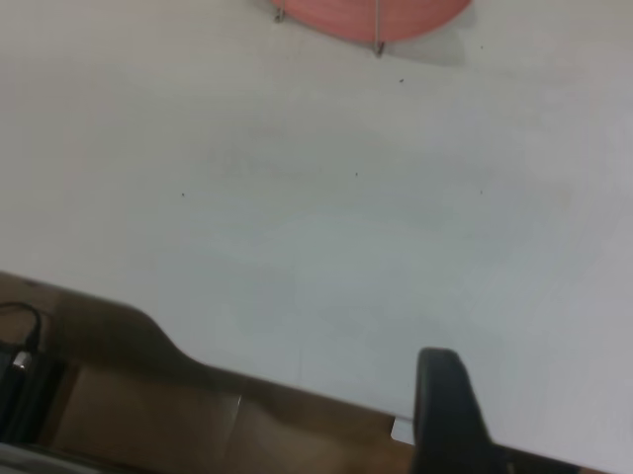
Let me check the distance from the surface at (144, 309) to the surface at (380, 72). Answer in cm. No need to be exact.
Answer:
25 centimetres
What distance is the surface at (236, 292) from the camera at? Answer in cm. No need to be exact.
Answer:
41 centimetres
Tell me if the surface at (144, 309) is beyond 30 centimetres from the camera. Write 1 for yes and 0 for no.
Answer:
1
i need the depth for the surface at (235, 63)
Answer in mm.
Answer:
465 millimetres
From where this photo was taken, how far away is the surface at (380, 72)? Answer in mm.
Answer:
465 millimetres
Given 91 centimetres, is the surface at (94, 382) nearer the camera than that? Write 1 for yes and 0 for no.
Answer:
0
